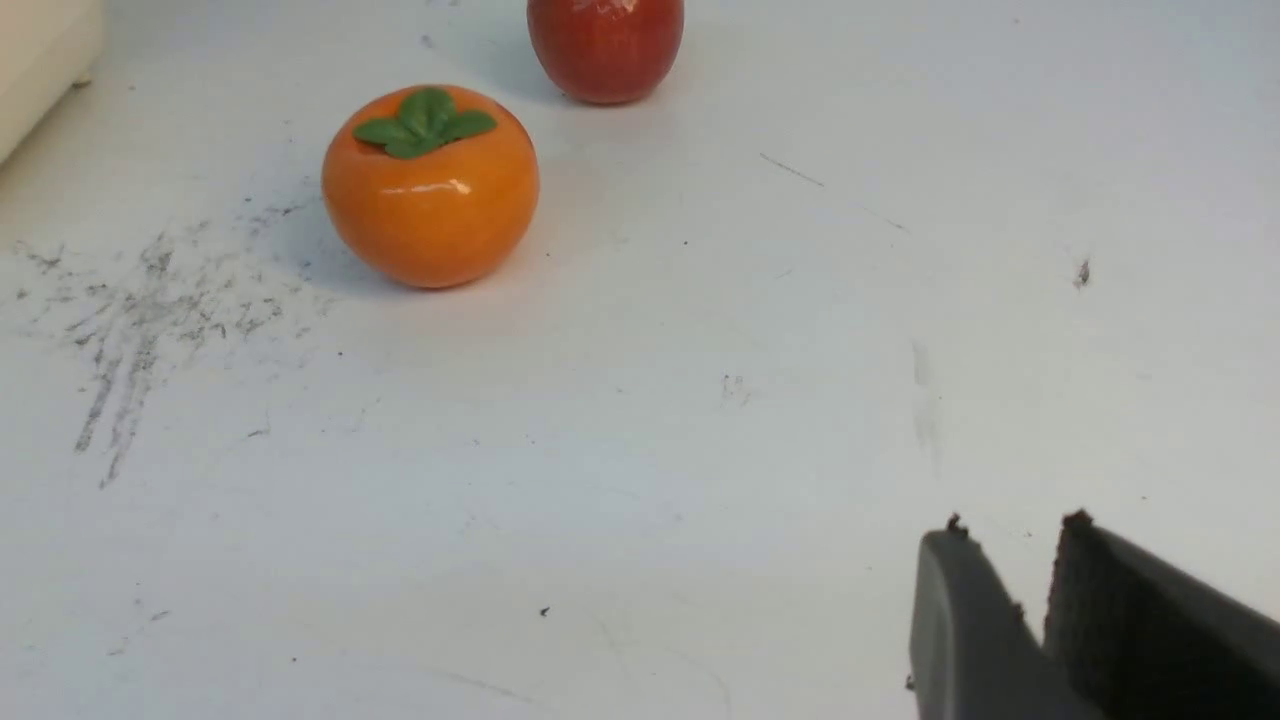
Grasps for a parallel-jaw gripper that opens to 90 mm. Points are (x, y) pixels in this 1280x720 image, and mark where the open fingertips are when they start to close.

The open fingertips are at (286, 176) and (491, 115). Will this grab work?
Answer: No

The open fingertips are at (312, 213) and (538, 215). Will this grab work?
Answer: Yes

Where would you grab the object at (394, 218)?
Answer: [[316, 215], [548, 172]]

